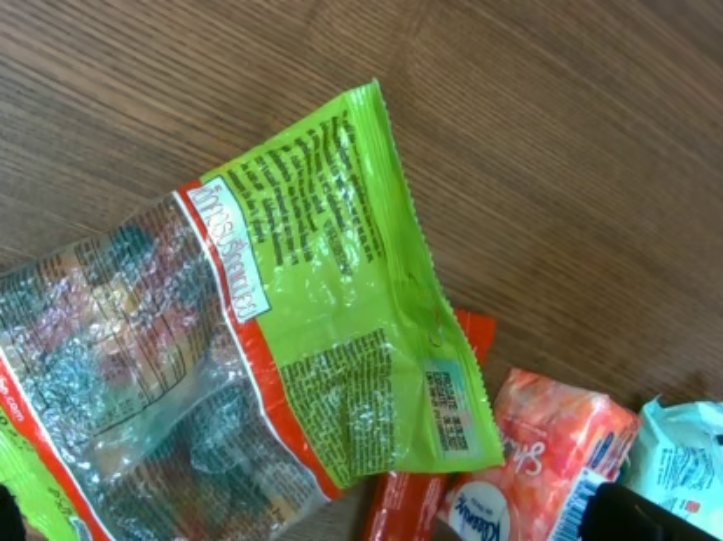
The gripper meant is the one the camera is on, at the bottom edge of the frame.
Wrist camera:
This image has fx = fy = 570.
How far away from the fingertips is the green packet @ x=212, y=365? Approx. 9.5 cm.
